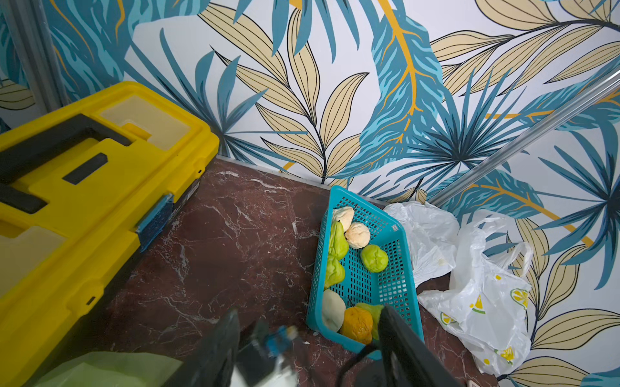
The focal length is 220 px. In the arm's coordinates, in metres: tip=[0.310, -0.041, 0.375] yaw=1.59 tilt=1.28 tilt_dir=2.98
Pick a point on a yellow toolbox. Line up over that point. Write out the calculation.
Yellow toolbox: pixel (100, 165)
Where the gripper would land: (183, 385)
Offset right in the picture ≈ -0.182 m
Offset up in the picture ≈ 0.172 m
Picture right, in the arm's axes = (cos(yaw), sin(yaw)) = (cos(1.59), sin(1.59)) = (-0.019, 1.000)
Picture up, in the arm's axes = (-sin(yaw), cos(yaw)) = (-1.000, -0.019)
Move = offset right * picture right + offset up * picture up = -0.182 * (-0.019, 1.000) + 0.172 * (-1.000, -0.019) = (-0.169, -0.185) m
Goal = tip + move = (0.310, -0.041) + (-0.169, -0.185) = (0.141, -0.226) m
Length of the move = sqrt((-0.169)^2 + (-0.185)^2) = 0.251 m
Lined up already (within 0.02 m)? 0.251 >= 0.02, so no
